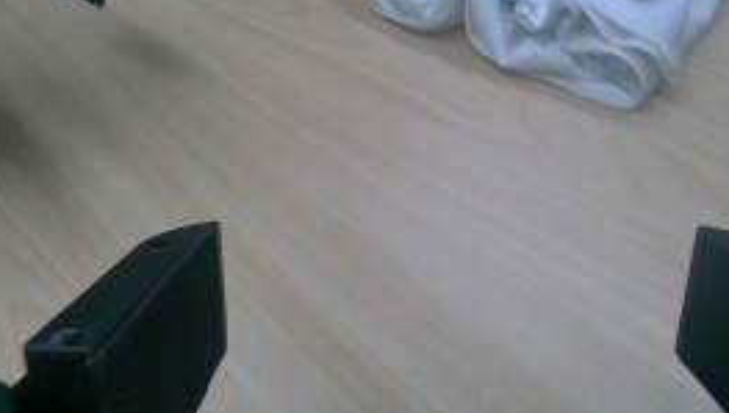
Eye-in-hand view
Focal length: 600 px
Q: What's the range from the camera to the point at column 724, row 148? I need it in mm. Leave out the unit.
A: 197
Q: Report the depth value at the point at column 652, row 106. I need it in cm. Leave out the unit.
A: 21.5
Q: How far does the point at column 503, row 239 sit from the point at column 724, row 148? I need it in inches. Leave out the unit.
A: 3.3
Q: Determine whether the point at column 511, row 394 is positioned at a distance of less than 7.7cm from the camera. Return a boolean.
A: False
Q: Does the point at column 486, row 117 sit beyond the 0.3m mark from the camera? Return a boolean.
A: False
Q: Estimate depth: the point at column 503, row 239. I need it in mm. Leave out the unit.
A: 190
